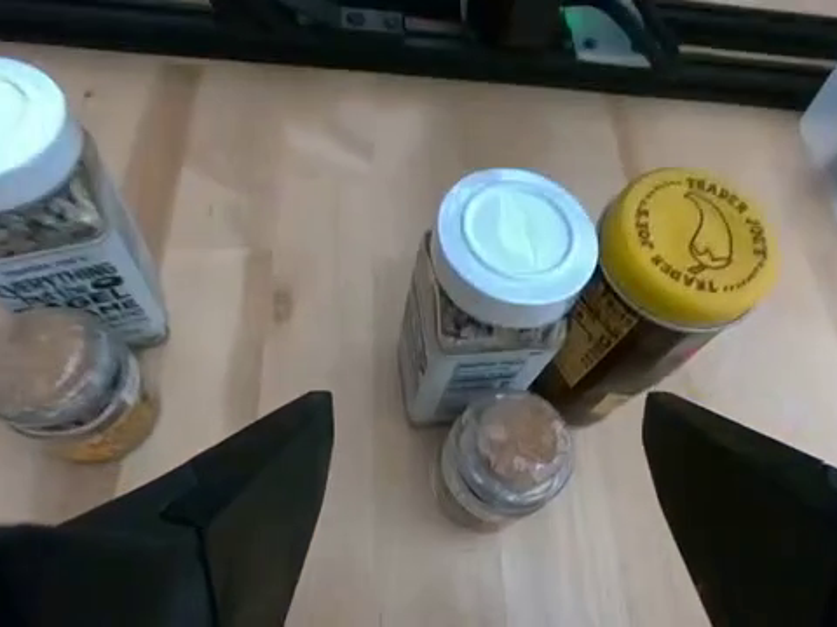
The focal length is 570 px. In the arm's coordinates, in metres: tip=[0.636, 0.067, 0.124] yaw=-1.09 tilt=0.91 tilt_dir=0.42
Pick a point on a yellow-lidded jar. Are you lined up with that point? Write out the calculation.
Yellow-lidded jar: at (668, 277)
Where the gripper would land if lowered vertically: (437, 532)
Error right in the picture ≈ 0.052 m
Error up in the picture ≈ 0.046 m
Picture right, in the arm's axes = (cos(yaw), sin(yaw)) = (cos(-1.09), sin(-1.09)) = (0.462, -0.887)
Picture up, in the arm's axes = (-sin(yaw), cos(yaw)) = (0.887, 0.462)
Move = error right × picture right + error up × picture up = 0.052 × (0.462, -0.887) + 0.046 × (0.887, 0.462) = (0.065, -0.025) m
Goal = tip + move = (0.636, 0.067) + (0.065, -0.025) = (0.701, 0.042) m
Distance to move = √(0.065² + (-0.025)²) = 0.070 m
Lined up (within 0.02 m)? 0.070 ≥ 0.02, so no
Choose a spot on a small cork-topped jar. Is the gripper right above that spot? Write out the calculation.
Small cork-topped jar: at (506, 457)
Where the gripper would land if lowered vertically: (437, 532)
Error right in the picture ≈ 0.016 m
Error up in the picture ≈ 0.012 m
Picture right, in the arm's axes = (cos(yaw), sin(yaw)) = (cos(-1.09), sin(-1.09)) = (0.462, -0.887)
Picture up, in the arm's axes = (-sin(yaw), cos(yaw)) = (0.887, 0.462)
Move = error right × picture right + error up × picture up = 0.016 × (0.462, -0.887) + 0.012 × (0.887, 0.462) = (0.018, -0.009) m
Goal = tip + move = (0.636, 0.067) + (0.018, -0.009) = (0.654, 0.058) m
Distance to move = √(0.018² + (-0.009)²) = 0.02012 m
Lined up (within 0.02 m)? 0.02012 ≥ 0.02, so no
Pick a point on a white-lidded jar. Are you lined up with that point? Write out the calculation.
White-lidded jar: at (496, 298)
Where the gripper would land if lowered vertically: (437, 532)
Error right in the picture ≈ 0.005 m
Error up in the picture ≈ 0.036 m
Picture right, in the arm's axes = (cos(yaw), sin(yaw)) = (cos(-1.09), sin(-1.09)) = (0.462, -0.887)
Picture up, in the arm's axes = (-sin(yaw), cos(yaw)) = (0.887, 0.462)
Move = error right × picture right + error up × picture up = 0.005 × (0.462, -0.887) + 0.036 × (0.887, 0.462) = (0.034, 0.012) m
Goal = tip + move = (0.636, 0.067) + (0.034, 0.012) = (0.670, 0.079) m
Distance to move = √(0.034² + 0.012²) = 0.036 m
Lined up (within 0.02 m)? 0.036 ≥ 0.02, so no
